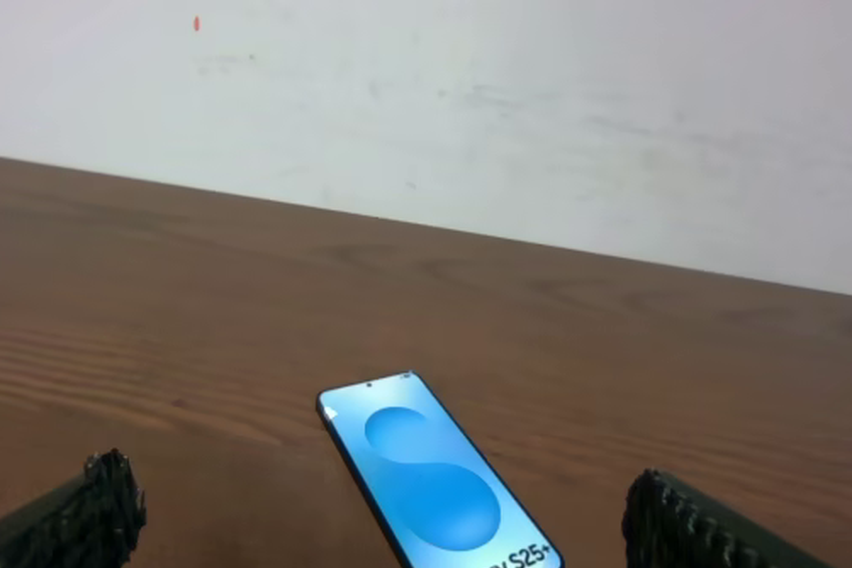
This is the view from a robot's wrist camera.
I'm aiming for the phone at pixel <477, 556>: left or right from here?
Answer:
Right
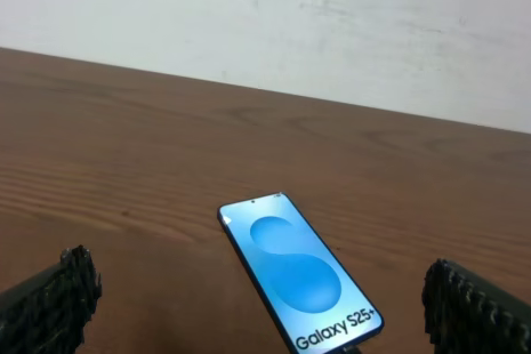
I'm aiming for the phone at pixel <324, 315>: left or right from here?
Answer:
Right
